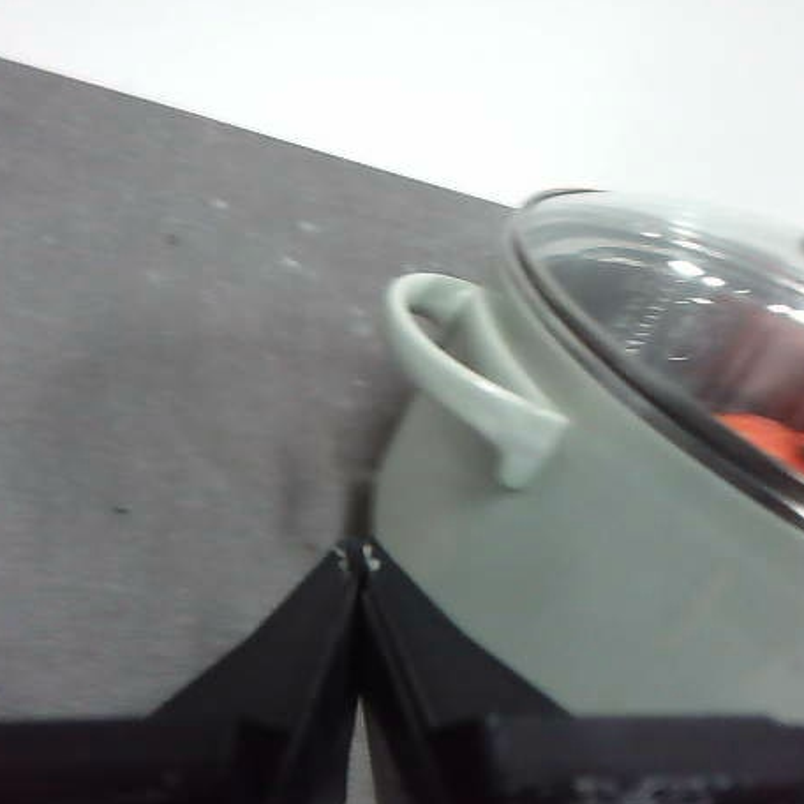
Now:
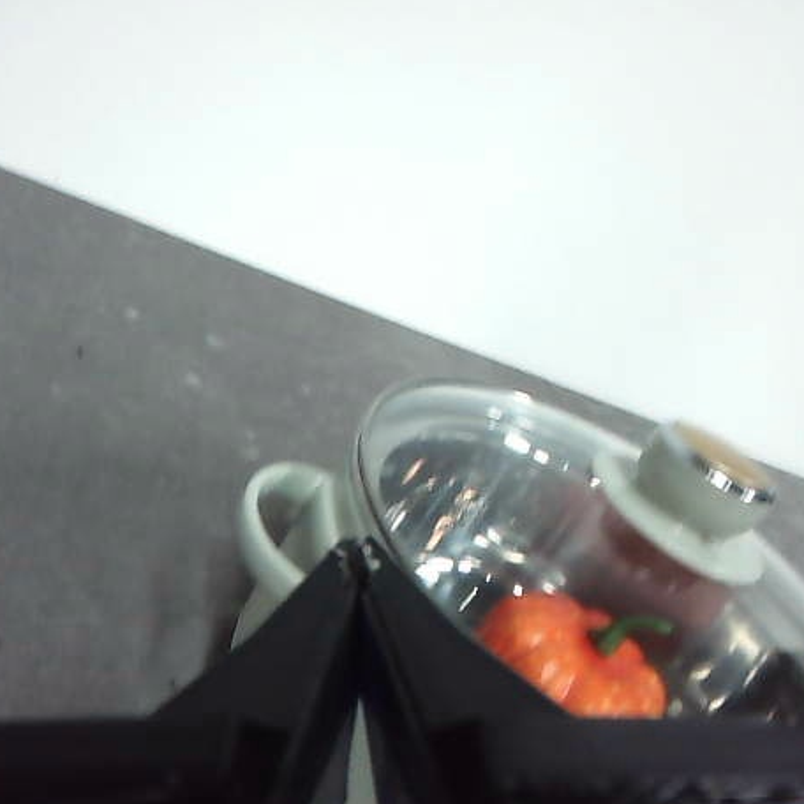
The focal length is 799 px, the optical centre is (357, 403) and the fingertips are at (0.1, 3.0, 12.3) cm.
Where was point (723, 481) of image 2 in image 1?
out of view
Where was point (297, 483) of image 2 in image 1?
[443, 294]
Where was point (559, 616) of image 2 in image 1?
[765, 434]
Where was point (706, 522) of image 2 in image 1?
out of view
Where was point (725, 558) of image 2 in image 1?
out of view
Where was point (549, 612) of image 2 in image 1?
[754, 430]
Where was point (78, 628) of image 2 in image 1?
[205, 496]
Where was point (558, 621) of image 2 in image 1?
[765, 438]
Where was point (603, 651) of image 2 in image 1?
out of view
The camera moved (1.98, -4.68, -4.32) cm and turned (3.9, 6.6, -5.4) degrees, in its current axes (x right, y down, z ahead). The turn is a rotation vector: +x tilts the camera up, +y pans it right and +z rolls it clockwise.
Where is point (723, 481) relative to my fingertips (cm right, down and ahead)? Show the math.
In image 1: out of view, so can't triangulate
Depth: about 27.3 cm
Right of the camera = (x - centre x) * depth / focal length = (723 - 357) * 27.3 / 799 = 12.5 cm
Down from the camera = (y - centre y) * depth / focal length = (481 - 403) * 27.3 / 799 = 2.7 cm
From the fingertips = (right, down, depth) - fingertips = (12.5, 2.7, 27.3) - (0.1, 3.0, 12.3) = (12.4, -0.3, 15.0) cm
Between the fingers? no
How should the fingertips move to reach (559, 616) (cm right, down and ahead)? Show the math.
In image 1: (765, 434)
Lens distortion: small
With the camera's turn undone = (765, 434) rotated by (-3.9, -6.6, 5.4) degrees = (650, 518)
Shift in y = 518 - 616 = -98 px
Pixels from centre = 518 - 403 = 115 px
Depth = (focal length * move down - pixels from centre * move ahead) / shift = (799 * (-4.68) - 115 * (-4.32)) / (-98) = (-3739.32 - (-496.8)) / (-98) = -3242.52 / (-98) = 33.1 cm
Right of the camera = (x - centre x) * depth / focal length = (559 - 357) * 33.1 / 799 = 8.4 cm
Down from the camera = (y - centre y) * depth / focal length = (616 - 403) * 33.1 / 799 = 8.8 cm
From the fingertips = (right, down, depth) - fingertips = (8.4, 8.8, 33.1) - (0.1, 3.0, 12.3) = (8.3, 5.8, 20.8) cm
Between the fingers? no
